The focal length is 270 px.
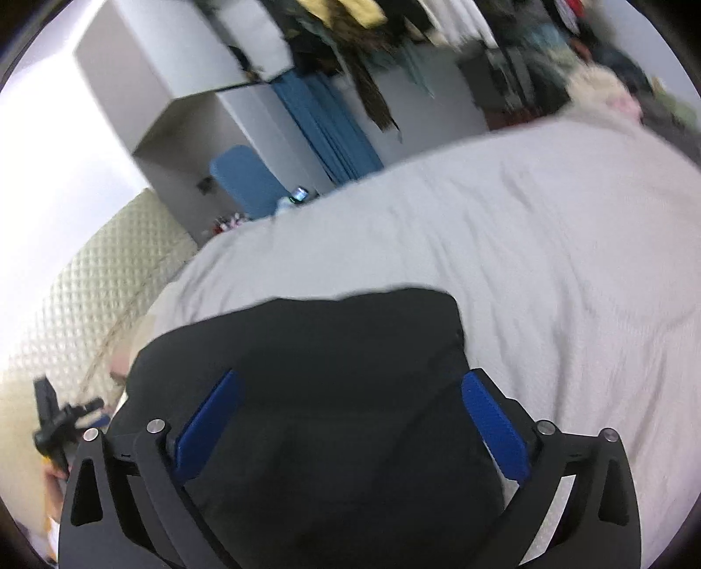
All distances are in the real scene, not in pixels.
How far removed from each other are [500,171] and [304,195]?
2.941 ft

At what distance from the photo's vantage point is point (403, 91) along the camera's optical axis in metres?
1.635

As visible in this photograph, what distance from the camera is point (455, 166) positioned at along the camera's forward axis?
22.81 inches

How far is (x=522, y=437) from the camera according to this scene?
6.2 centimetres

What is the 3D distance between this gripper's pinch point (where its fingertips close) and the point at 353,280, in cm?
33.9

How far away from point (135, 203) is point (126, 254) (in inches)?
11.19

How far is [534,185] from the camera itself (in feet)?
1.258

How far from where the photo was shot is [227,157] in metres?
1.084

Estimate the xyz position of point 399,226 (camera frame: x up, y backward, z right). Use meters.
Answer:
(0.130, -0.509, 0.099)

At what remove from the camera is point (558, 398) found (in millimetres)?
167

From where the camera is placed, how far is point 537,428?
0.210ft

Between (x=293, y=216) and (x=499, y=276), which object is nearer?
(x=499, y=276)

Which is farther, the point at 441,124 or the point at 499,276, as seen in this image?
the point at 441,124

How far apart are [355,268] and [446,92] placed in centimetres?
204.6

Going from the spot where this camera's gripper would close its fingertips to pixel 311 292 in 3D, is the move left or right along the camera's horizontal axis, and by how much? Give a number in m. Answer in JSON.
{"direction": "left", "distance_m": 0.071}

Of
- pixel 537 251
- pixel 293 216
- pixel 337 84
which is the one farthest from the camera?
pixel 337 84

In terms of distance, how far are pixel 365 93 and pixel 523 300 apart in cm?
130.7

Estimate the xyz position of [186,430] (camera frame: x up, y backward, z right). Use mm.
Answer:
(-44, -67, -52)

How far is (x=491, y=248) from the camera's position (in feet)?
1.136

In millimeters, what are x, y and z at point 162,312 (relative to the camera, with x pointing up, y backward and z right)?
(-63, -727, -605)

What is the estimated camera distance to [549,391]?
0.581ft

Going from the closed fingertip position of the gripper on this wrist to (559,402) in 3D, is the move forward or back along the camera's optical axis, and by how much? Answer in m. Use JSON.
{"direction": "forward", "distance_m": 0.035}

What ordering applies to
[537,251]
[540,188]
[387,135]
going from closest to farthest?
[537,251] < [540,188] < [387,135]

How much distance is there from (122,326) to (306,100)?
6.350 feet

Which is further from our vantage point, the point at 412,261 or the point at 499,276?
the point at 412,261

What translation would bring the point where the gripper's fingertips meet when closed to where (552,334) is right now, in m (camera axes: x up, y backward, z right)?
(-0.005, -0.085, 0.205)

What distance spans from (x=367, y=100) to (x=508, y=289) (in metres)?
1.277
